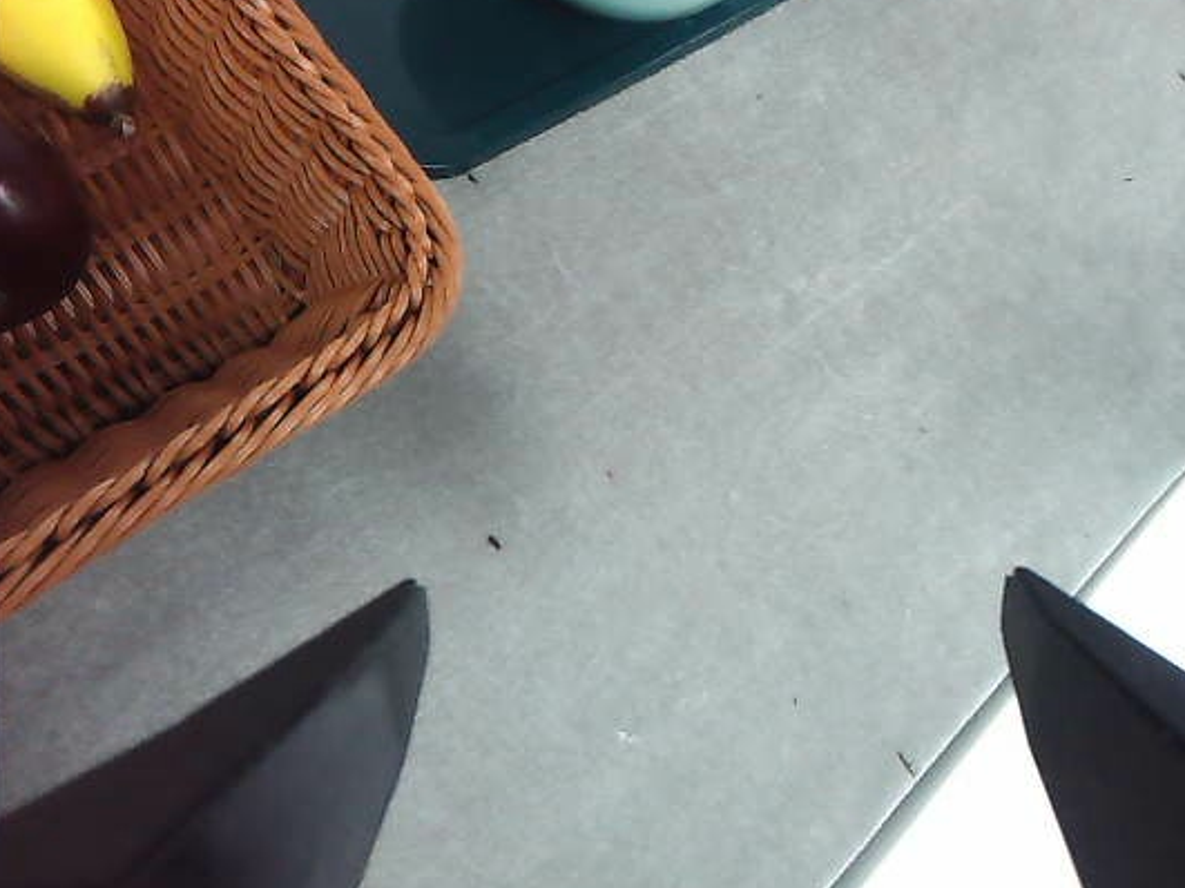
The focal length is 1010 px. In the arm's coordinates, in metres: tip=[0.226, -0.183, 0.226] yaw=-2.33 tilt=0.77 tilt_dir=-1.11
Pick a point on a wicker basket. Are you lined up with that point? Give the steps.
Wicker basket: at (280, 259)
Spot straight below the gripper: (509, 685)
Offset right in the picture ≈ -0.078 m
Offset up in the picture ≈ 0.119 m
Picture right, in the arm's axes = (cos(yaw), sin(yaw)) = (cos(-2.33), sin(-2.33)) = (-0.688, -0.725)
Picture up, in the arm's axes = (-sin(yaw), cos(yaw)) = (0.725, -0.688)
Move = offset right * picture right + offset up * picture up = -0.078 * (-0.688, -0.725) + 0.119 * (0.725, -0.688) = (0.140, -0.025) m
Target = tip + move = (0.226, -0.183) + (0.140, -0.025) = (0.366, -0.208) m
Length of the move = sqrt(0.140^2 + (-0.025)^2) = 0.142 m
Lined up (within 0.02 m)? 0.142 >= 0.02, so no
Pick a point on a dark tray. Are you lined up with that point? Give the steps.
Dark tray: at (467, 56)
Spot straight below the gripper: (509, 685)
Offset right in the picture ≈ -0.030 m
Offset up in the picture ≈ 0.205 m
Picture right, in the arm's axes = (cos(yaw), sin(yaw)) = (cos(-2.33), sin(-2.33)) = (-0.688, -0.725)
Picture up, in the arm's axes = (-sin(yaw), cos(yaw)) = (0.725, -0.688)
Move = offset right * picture right + offset up * picture up = -0.030 * (-0.688, -0.725) + 0.205 * (0.725, -0.688) = (0.169, -0.119) m
Target = tip + move = (0.226, -0.183) + (0.169, -0.119) = (0.395, -0.302) m
Length of the move = sqrt(0.169^2 + (-0.119)^2) = 0.207 m
Lined up (within 0.02 m)? 0.207 >= 0.02, so no
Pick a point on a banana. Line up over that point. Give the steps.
Banana: at (56, 30)
Spot straight below the gripper: (509, 685)
Offset right in the picture ≈ -0.132 m
Offset up in the picture ≈ 0.154 m
Picture right, in the arm's axes = (cos(yaw), sin(yaw)) = (cos(-2.33), sin(-2.33)) = (-0.688, -0.725)
Picture up, in the arm's axes = (-sin(yaw), cos(yaw)) = (0.725, -0.688)
Move = offset right * picture right + offset up * picture up = -0.132 * (-0.688, -0.725) + 0.154 * (0.725, -0.688) = (0.202, -0.010) m
Target = tip + move = (0.226, -0.183) + (0.202, -0.010) = (0.428, -0.193) m
Length of the move = sqrt(0.202^2 + (-0.010)^2) = 0.202 m
Lined up before moving (within 0.02 m)? 0.202 >= 0.02, so no
